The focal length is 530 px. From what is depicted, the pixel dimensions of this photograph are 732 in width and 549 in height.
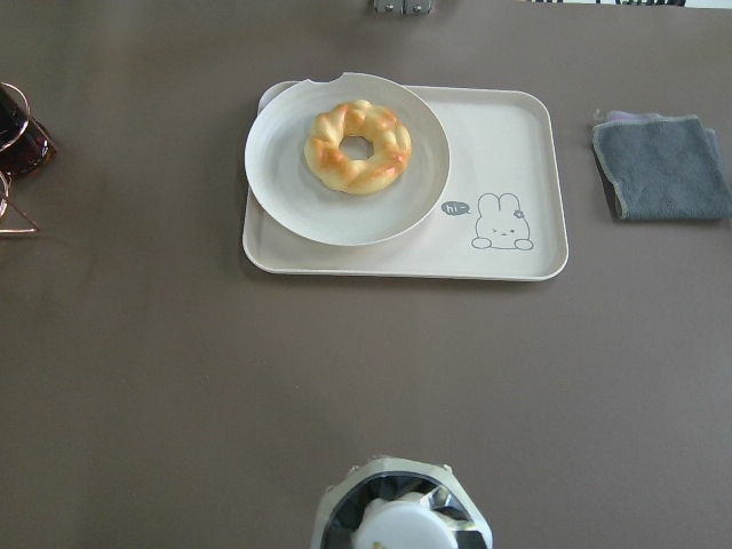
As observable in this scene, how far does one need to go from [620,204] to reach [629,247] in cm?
4.4

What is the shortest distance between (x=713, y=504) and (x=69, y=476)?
0.521 m

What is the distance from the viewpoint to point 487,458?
1.446 feet

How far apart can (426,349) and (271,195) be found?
20.7 cm

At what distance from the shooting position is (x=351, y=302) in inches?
19.17

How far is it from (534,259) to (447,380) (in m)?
0.148

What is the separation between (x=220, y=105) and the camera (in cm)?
56.4

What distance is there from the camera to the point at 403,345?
474mm

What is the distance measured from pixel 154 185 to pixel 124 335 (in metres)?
0.153

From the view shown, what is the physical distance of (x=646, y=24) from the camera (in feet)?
2.092

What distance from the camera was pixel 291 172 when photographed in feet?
1.742

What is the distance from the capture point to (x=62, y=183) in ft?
1.708

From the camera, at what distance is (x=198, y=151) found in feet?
1.777

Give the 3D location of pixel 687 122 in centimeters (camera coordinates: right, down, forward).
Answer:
(34.7, -16.7, 57.3)

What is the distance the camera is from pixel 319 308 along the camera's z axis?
484mm

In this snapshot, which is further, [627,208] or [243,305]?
[627,208]

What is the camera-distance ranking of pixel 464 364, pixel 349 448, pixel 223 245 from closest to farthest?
pixel 349 448, pixel 464 364, pixel 223 245

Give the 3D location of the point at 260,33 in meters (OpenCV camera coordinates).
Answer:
(-0.121, -0.277, 0.605)

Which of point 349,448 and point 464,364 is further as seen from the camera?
point 464,364

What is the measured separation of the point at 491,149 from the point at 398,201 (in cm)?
12.1

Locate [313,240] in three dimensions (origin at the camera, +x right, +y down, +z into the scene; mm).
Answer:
(-47, -33, 479)

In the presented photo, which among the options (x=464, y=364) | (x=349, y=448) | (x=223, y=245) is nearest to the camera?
(x=349, y=448)

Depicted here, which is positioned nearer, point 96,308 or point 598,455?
point 598,455
